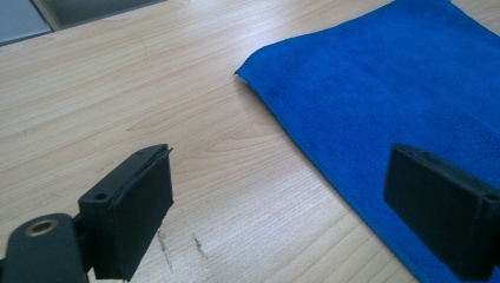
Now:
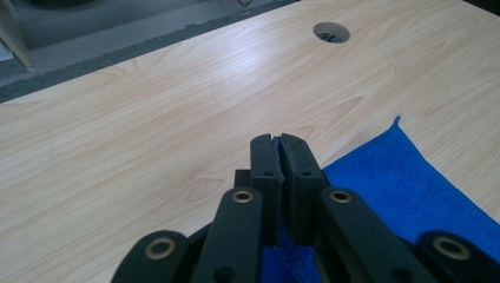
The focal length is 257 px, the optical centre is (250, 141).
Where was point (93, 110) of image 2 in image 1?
[170, 25]
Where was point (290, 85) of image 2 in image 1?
[324, 13]
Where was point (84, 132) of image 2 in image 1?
[166, 38]
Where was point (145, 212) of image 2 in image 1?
[221, 85]
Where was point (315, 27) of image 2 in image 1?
out of view
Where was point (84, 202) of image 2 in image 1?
[175, 78]
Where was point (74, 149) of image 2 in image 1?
[161, 48]
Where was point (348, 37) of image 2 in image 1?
out of view
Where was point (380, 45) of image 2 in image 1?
out of view
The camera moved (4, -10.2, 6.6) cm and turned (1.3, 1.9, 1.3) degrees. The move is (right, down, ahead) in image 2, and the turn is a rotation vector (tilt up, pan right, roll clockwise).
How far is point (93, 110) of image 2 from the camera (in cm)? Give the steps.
Same point in image 1: (170, 25)
Lens distortion: small
With the camera's turn undone = (170, 25) rotated by (-1.3, -1.9, -1.3) degrees = (159, 33)
Parallax in y = 33 - 110 = -77 px
Pixels from centre = 33 - 141 = -108 px
Depth = (focal length × move down - pixels from centre × move ahead) / parallax = (257 × (-10.2) - (-108) × 6.6) / (-77) = (-2621.4 - (-712.8)) / (-77) = -1908.6 / (-77) = 24.8 cm
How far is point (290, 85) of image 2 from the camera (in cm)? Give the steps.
Same point in image 1: (324, 13)
Lens distortion: small
With the camera's turn undone = (324, 13) rotated by (-1.3, -1.9, -1.3) degrees = (311, 20)
Parallax in y = 20 - 85 = -65 px
Pixels from centre = 20 - 141 = -121 px
Depth = (focal length × move down - pixels from centre × move ahead) / parallax = (257 × (-10.2) - (-121) × 6.6) / (-65) = (-2621.4 - (-798.6)) / (-65) = -1822.8 / (-65) = 28.0 cm
